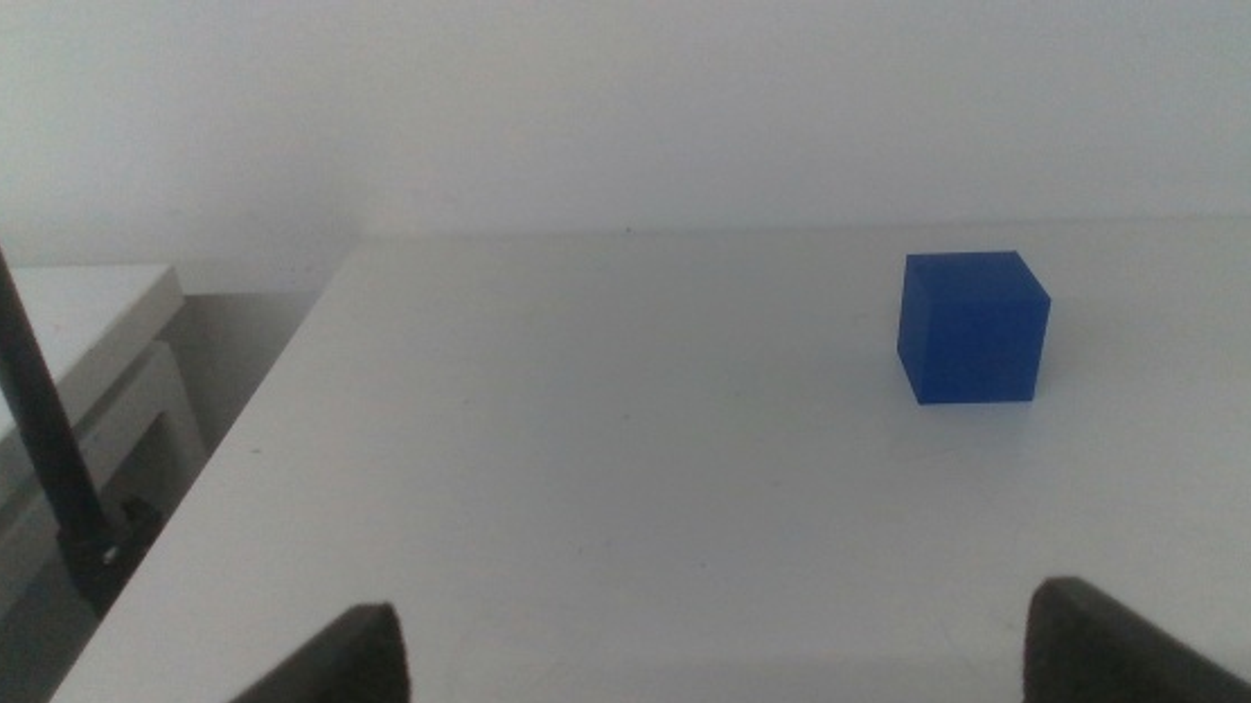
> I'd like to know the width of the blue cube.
about 6.5cm
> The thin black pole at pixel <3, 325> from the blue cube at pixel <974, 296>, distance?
about 39.8cm
